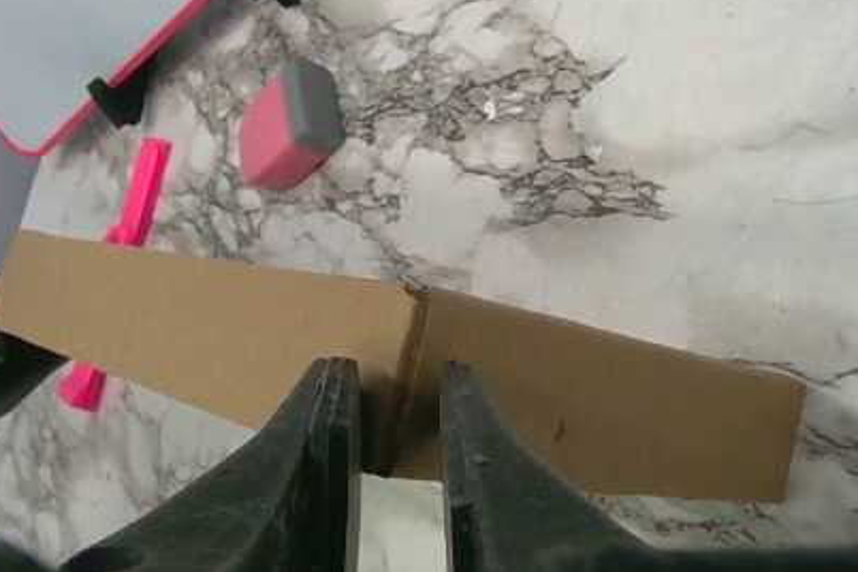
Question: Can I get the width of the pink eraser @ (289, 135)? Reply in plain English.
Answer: 5.8 centimetres or so.

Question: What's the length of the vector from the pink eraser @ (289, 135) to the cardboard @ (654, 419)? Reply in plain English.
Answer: It comes to 24.4 centimetres.

